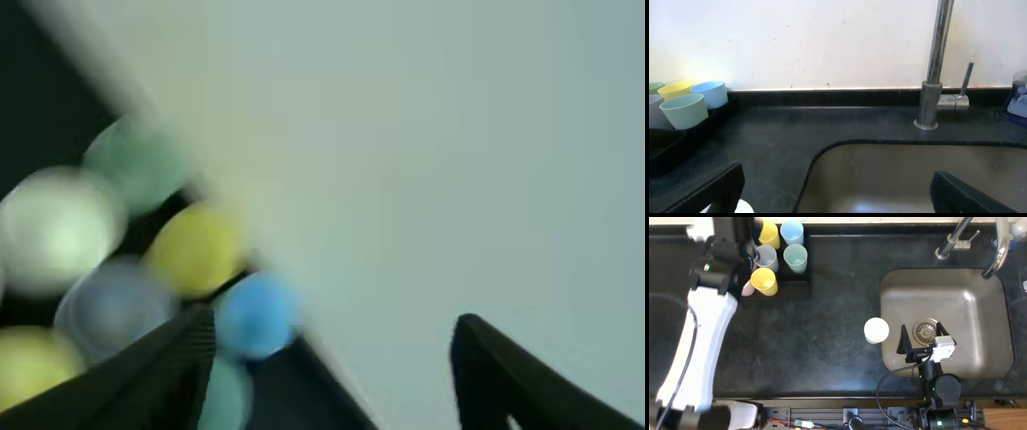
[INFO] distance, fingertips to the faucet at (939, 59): 322mm
